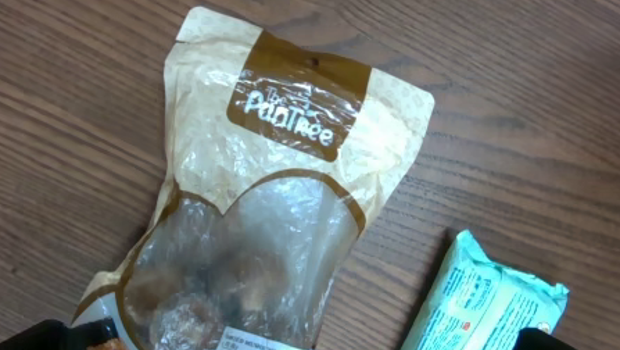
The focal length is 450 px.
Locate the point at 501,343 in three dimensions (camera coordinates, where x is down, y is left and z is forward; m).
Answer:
(0.098, -0.110, 0.261)

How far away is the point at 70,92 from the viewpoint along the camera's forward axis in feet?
0.85

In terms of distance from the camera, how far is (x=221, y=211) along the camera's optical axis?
0.23 metres

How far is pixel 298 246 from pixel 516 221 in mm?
144

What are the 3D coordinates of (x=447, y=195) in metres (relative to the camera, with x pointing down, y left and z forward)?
(0.013, -0.085, 0.284)

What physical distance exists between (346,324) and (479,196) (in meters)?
0.12

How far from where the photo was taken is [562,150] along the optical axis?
0.29 meters

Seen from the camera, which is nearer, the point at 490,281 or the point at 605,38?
the point at 490,281

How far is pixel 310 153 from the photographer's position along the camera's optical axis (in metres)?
0.26

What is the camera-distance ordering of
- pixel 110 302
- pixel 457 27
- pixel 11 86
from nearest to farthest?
pixel 110 302 → pixel 11 86 → pixel 457 27

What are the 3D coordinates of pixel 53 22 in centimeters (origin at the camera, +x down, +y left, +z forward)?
(-8.9, 15.0, 25.8)

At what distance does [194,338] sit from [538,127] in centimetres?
24.3

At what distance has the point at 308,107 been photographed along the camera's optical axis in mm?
254

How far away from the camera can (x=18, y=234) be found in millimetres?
253

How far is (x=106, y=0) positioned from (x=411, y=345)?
0.27 metres

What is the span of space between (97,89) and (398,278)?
21.3 cm

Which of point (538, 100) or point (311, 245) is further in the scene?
point (538, 100)

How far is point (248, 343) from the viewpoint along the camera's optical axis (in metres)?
0.23

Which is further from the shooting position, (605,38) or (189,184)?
(605,38)

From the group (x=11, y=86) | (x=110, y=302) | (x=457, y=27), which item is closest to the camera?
(x=110, y=302)

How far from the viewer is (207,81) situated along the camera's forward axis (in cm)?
24.2

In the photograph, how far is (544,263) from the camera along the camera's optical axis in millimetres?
291

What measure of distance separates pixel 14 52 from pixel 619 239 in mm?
392
